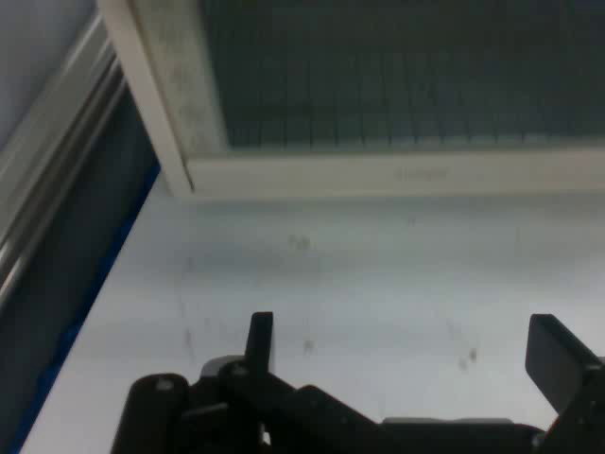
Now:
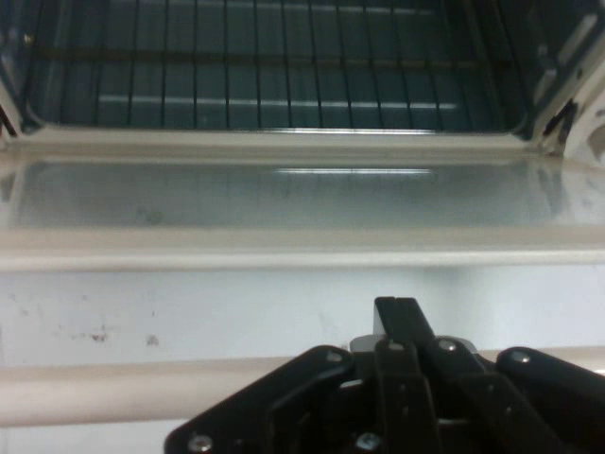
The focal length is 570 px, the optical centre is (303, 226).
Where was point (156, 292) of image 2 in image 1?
[311, 304]
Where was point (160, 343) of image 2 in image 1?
[317, 345]
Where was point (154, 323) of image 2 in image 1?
[311, 328]
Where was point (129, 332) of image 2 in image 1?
[291, 336]
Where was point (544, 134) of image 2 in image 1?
out of view
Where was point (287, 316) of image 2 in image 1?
[423, 325]
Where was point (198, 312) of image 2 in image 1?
[346, 320]
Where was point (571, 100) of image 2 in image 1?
out of view
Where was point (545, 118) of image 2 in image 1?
out of view
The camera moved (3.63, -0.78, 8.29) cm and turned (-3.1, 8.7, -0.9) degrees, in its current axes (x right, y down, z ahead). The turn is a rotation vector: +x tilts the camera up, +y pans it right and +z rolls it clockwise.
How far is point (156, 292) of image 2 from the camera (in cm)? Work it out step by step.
Same point in image 1: (311, 304)
Lens distortion: small
Corrected for the turn = (311, 304) rotated by (3.1, -8.7, 0.9) degrees = (223, 273)
Disparity in x = 223 - 156 = 67 px
Pixels from centre = 223 - 303 = -80 px
Depth = (focal length × move right - pixels from centre × move ahead) / disparity = (570 × 3.63 - (-80) × 8.29) / 67 = (2069.1 - (-663.2)) / 67 = 2732.3 / 67 = 40.8 cm
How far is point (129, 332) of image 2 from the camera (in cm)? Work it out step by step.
Same point in image 1: (291, 336)
Lens distortion: small
Corrected for the turn = (291, 336) rotated by (3.1, -8.7, 0.9) degrees = (202, 305)
Disparity in x = 202 - 129 = 73 px
Pixels from centre = 202 - 303 = -101 px
Depth = (focal length × move right - pixels from centre × move ahead) / disparity = (570 × 3.63 - (-101) × 8.29) / 73 = (2069.1 - (-837.29)) / 73 = 2906.39 / 73 = 39.8 cm
